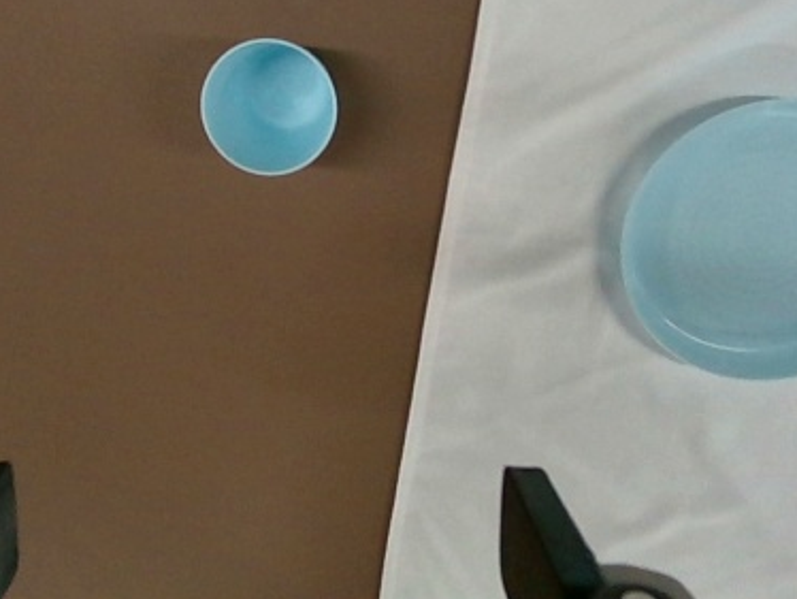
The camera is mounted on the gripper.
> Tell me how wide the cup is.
Around 0.087 meters.
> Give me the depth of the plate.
Around 0.517 meters.
